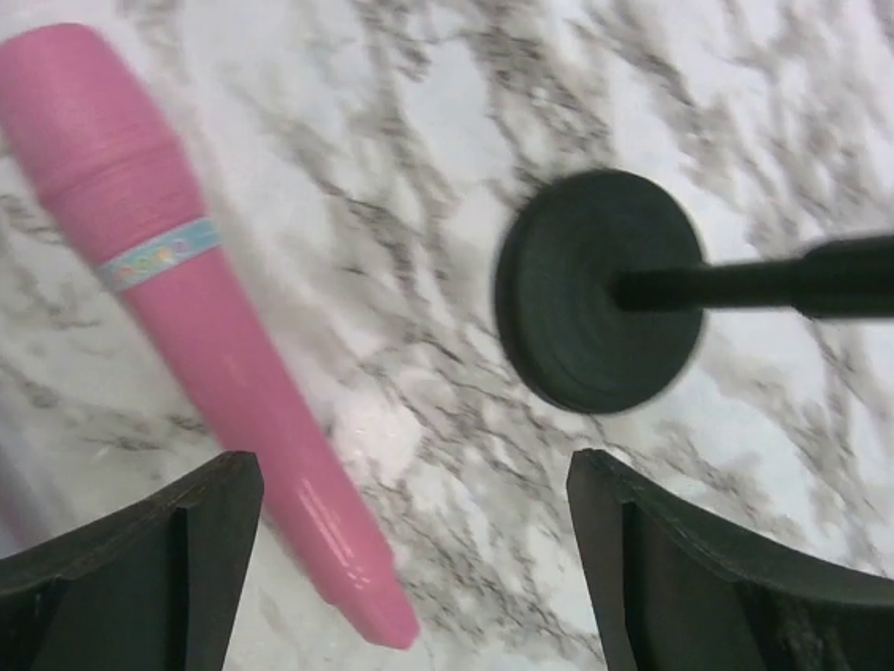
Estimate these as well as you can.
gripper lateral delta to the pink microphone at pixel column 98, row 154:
8.7 cm to the left.
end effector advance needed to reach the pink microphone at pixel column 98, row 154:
7.6 cm.
